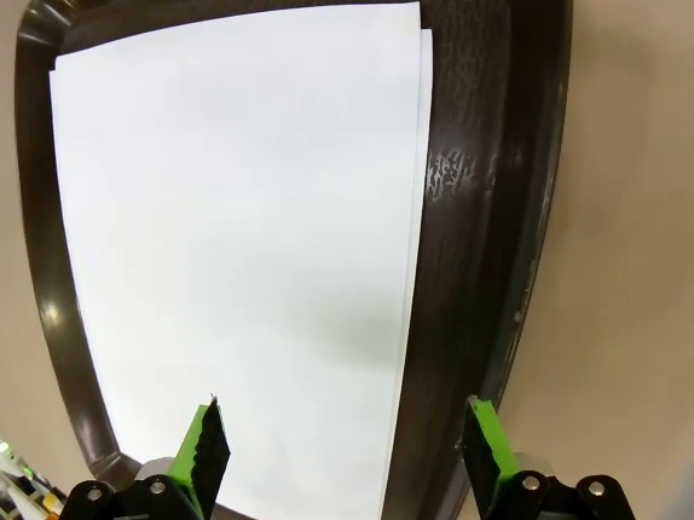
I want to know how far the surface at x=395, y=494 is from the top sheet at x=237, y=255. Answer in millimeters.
~158 mm
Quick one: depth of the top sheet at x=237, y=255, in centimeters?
~20.8 cm
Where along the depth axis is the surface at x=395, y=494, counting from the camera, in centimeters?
~22.2 cm
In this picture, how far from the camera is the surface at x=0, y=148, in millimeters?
~264 mm
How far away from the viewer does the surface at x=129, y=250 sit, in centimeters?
~23.3 cm
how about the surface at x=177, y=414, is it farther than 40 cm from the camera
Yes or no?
No
